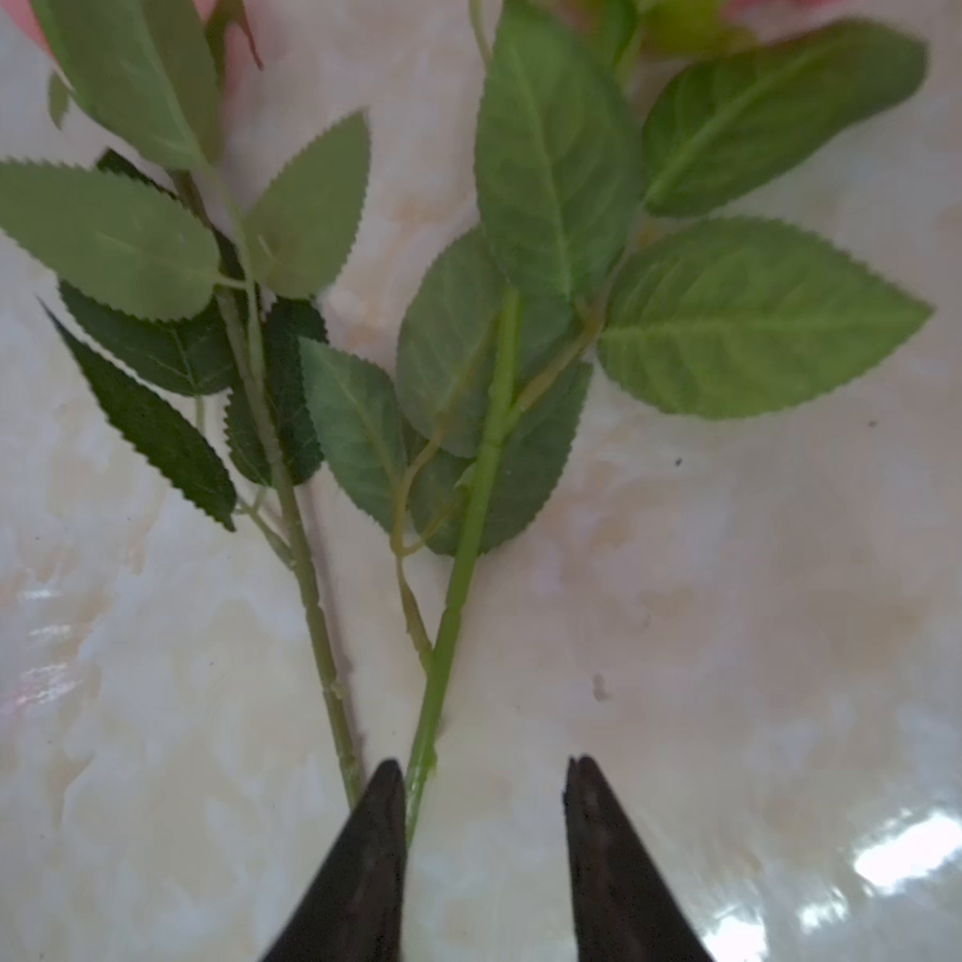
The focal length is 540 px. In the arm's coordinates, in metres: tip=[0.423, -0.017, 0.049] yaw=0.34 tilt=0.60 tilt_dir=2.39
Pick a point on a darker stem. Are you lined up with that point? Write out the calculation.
Darker stem: at (301, 566)
Spot straight below the gripper: (521, 718)
Gap right in the image ≈ -0.057 m
Gap up in the image ≈ 0.033 m
Image right, in the arm's axes = (cos(yaw), sin(yaw)) = (cos(0.34), sin(0.34)) = (0.943, 0.333)
Image up, in the arm's axes = (-sin(yaw), cos(yaw)) = (-0.333, 0.943)
Move = gap right · image right + gap up · image up = -0.057 · (0.943, 0.333) + 0.033 · (-0.333, 0.943) = (-0.065, 0.012) m
Goal = tip + move = (0.423, -0.017) + (-0.065, 0.012) = (0.358, -0.005) m
Length of the move = √((-0.065)² + 0.012²) = 0.066 m
Lined up (within 0.02 m)? 0.066 ≥ 0.02, so no
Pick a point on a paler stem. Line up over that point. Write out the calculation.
Paler stem: at (460, 584)
Spot straight below the gripper: (521, 718)
Gap right in the image ≈ -0.011 m
Gap up in the image ≈ 0.031 m
Image right, in the arm's axes = (cos(yaw), sin(yaw)) = (cos(0.34), sin(0.34)) = (0.943, 0.333)
Image up, in the arm's axes = (-sin(yaw), cos(yaw)) = (-0.333, 0.943)
Move = gap right · image right + gap up · image up = -0.011 · (0.943, 0.333) + 0.031 · (-0.333, 0.943) = (-0.021, 0.026) m
Goal = tip + move = (0.423, -0.017) + (-0.021, 0.026) = (0.402, 0.009) m
Length of the move = √((-0.021)² + 0.026²) = 0.033 m
Lined up before moving (within 0.02 m)? 0.033 ≥ 0.02, so no
